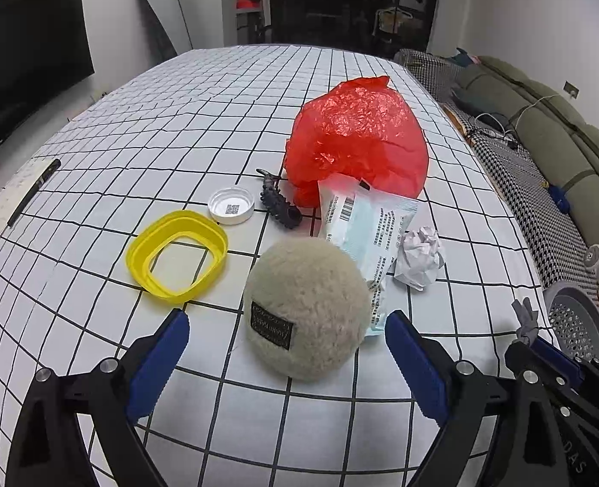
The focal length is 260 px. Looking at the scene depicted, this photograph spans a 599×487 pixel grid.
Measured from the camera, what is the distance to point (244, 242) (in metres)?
0.204

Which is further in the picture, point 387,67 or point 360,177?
point 387,67

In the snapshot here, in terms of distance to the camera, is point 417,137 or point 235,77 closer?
point 417,137

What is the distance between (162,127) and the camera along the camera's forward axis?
1.075 ft

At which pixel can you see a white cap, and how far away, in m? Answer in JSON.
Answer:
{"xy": [231, 206], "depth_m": 0.227}

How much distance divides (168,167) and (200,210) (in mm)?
93

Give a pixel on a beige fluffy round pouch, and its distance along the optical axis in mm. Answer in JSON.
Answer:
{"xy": [308, 310], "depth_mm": 108}

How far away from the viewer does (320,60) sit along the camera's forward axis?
2.052 ft

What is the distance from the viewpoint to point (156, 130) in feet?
1.059

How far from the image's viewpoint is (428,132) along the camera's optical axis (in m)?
0.359

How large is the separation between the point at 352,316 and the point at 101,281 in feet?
0.634

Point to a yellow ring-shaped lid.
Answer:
(178, 259)

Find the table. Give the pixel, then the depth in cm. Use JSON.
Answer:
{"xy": [158, 125], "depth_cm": 33.4}

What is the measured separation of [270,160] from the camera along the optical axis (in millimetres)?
275

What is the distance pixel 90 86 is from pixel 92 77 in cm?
6.5

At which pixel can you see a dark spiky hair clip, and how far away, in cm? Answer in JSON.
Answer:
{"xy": [280, 206], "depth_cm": 21.2}

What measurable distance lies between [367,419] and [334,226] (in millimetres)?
120

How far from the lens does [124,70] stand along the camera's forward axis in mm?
1224

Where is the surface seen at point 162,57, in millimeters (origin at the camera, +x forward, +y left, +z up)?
(1574, 1133, 1568)

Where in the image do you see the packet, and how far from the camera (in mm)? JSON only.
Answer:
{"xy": [370, 226], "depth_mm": 161}

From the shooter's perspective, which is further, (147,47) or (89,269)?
(147,47)

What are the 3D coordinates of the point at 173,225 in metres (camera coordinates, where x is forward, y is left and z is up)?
(0.198, 0.103, 0.015)

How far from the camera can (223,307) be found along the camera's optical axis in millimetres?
168
